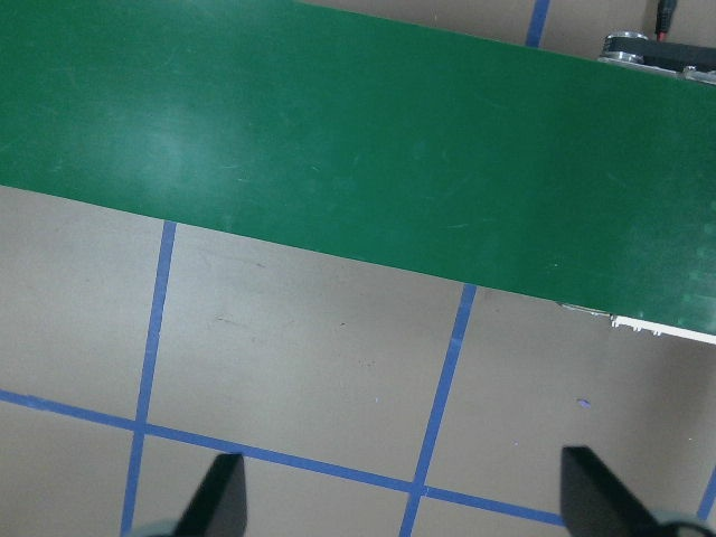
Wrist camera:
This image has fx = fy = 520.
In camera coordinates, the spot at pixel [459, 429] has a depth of 43.0 centimetres.
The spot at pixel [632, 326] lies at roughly 33.8 centimetres from the camera.
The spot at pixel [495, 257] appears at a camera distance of 33.2 centimetres.
